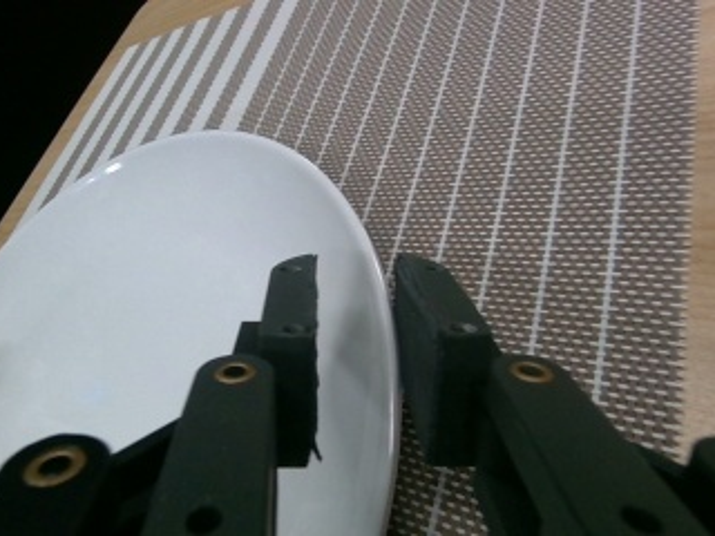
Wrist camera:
distance from camera to the surface at <164, 90>: 25.0 cm
the surface at <588, 260> distance from viewpoint: 10.9 cm
measured depth of the plate at <146, 278>: 17.3 cm
far object the surface at <296, 380> vs the surface at <161, 251>: the surface at <161, 251>
the surface at <666, 273> camera distance: 10.1 cm
the surface at <604, 211> camera distance: 11.3 cm
range to the surface at <666, 103>: 12.0 cm
